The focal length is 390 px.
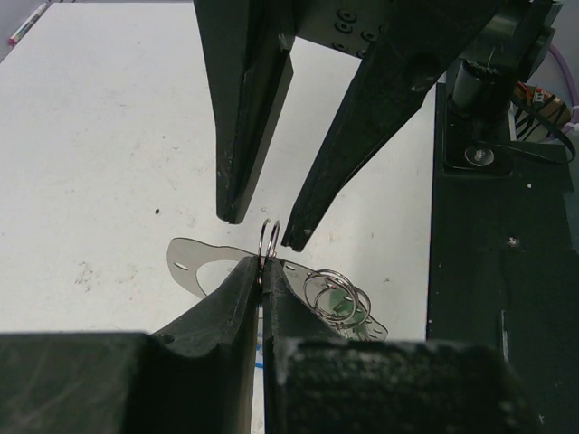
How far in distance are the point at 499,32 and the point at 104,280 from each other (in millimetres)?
456

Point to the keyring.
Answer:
(272, 238)

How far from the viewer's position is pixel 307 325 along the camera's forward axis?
8.3 cm

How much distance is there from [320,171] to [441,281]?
0.294 metres

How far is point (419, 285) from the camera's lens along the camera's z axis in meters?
0.374

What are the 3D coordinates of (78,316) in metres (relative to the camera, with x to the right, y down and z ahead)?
(-0.216, 0.101, 0.389)

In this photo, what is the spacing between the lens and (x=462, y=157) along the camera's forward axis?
0.441m

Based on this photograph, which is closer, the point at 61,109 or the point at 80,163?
the point at 80,163

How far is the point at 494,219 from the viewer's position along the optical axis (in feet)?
1.314

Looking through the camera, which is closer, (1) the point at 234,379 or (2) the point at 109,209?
(1) the point at 234,379

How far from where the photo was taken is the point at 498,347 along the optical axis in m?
0.335

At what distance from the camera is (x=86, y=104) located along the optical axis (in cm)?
56.7

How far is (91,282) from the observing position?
1.339ft

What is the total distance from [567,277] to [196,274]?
352 mm

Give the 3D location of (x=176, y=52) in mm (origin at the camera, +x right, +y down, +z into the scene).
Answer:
(-177, -258, 610)

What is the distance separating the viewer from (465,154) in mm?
442

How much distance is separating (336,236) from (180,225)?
0.174 meters

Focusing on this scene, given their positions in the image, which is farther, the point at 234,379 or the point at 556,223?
the point at 556,223
